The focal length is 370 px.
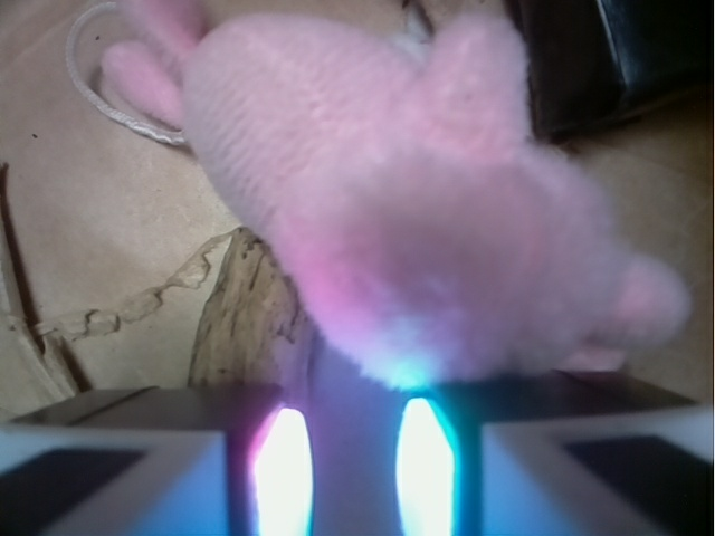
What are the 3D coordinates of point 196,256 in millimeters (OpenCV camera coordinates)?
(-31, -4, 80)

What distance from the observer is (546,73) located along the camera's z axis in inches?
2.61

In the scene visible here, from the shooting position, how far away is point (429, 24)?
0.077m

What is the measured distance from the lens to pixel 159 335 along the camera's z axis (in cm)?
8.0

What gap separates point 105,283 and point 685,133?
0.141m

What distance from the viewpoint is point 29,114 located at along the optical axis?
77 millimetres

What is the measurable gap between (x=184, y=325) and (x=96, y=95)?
55 mm

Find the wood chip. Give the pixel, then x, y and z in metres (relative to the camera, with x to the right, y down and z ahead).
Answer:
(247,317), at (-0.018, 0.009, 0.072)

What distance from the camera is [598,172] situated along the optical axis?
0.263 ft

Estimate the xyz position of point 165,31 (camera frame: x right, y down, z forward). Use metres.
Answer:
(-0.035, -0.049, 0.070)

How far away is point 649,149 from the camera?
8.0 centimetres

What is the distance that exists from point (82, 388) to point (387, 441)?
2.73 inches

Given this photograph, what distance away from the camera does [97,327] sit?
0.079 metres

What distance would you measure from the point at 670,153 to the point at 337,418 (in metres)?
0.100

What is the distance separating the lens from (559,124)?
0.067 meters

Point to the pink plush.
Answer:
(437, 213)
